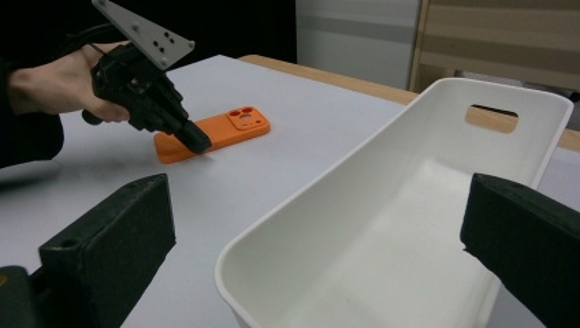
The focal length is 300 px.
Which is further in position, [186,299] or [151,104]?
[151,104]

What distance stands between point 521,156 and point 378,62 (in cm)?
138.1

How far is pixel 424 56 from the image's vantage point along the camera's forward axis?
4.501 ft

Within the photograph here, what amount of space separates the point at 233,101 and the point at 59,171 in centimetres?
26.2

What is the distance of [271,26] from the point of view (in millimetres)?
1521

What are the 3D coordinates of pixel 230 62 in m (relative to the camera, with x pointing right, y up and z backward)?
(-0.137, 0.236, -0.690)

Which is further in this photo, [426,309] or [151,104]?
[151,104]

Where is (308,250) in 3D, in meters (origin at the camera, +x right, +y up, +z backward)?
(0.012, -0.056, -0.192)

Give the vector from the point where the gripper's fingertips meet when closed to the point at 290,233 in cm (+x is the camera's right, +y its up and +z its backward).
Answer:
(-0.8, -3.3, -5.7)

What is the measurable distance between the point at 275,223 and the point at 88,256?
10.4 cm

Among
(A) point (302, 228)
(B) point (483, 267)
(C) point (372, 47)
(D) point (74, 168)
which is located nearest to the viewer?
(A) point (302, 228)

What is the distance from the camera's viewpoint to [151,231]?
79 millimetres

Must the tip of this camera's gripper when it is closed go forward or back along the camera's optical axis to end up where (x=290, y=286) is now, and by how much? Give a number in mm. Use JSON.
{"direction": "forward", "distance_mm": 78}

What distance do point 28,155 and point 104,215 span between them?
36.1 centimetres

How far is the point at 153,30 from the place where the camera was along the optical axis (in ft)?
0.90

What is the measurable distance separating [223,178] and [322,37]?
1543 mm

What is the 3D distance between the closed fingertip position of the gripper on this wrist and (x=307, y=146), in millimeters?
262

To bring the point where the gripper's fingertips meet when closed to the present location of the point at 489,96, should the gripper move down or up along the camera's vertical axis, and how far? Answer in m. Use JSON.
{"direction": "up", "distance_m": 0.066}

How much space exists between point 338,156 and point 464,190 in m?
0.13

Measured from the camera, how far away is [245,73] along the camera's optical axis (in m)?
0.62

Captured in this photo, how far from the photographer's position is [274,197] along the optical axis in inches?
11.90

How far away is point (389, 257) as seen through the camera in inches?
9.07

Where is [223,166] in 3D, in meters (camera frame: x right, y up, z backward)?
(-0.078, -0.003, -0.354)

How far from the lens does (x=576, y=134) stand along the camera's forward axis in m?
0.37

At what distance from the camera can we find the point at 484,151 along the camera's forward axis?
0.28 metres

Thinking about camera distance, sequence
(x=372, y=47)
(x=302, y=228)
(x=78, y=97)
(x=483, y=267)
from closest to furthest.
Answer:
(x=302, y=228)
(x=483, y=267)
(x=78, y=97)
(x=372, y=47)

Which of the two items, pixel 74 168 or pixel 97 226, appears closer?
pixel 97 226
